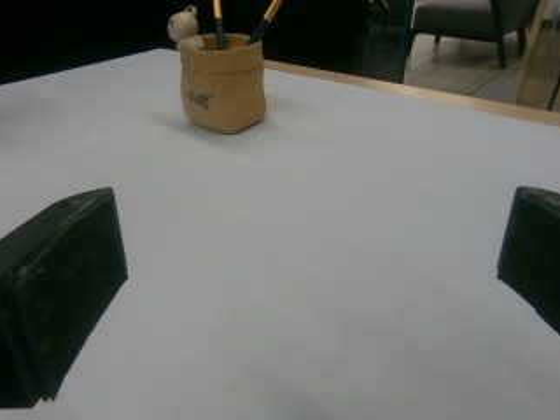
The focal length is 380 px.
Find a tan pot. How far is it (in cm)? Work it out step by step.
Location: (221, 90)
Endpoints: (180, 86), (261, 81)
Size in pixels = sqrt((261 - 180)**2 + (86 - 81)**2) = 81 px
Physical size ~ 7.7 cm
Distance = focal length * physical size / size in pixels = 380 * 7.7 / 81 = 36.1 cm
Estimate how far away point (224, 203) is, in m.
0.269
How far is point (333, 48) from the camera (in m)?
1.557
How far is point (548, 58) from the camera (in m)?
1.296
